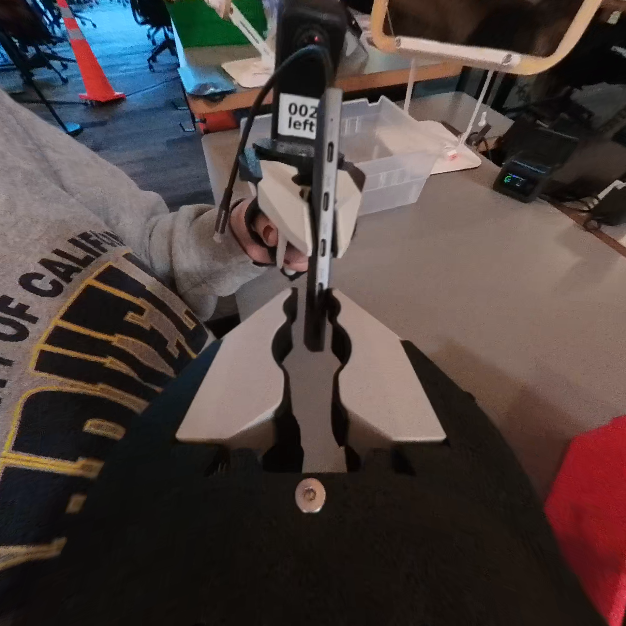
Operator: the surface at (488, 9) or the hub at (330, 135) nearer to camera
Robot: the hub at (330, 135)
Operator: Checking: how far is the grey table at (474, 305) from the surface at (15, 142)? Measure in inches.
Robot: 19.5 in
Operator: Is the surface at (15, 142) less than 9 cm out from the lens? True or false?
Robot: false
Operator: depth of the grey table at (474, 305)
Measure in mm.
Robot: 362 mm
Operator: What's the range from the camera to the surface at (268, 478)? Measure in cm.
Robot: 5.3 cm
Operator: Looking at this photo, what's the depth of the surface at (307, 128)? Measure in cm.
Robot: 22.2 cm
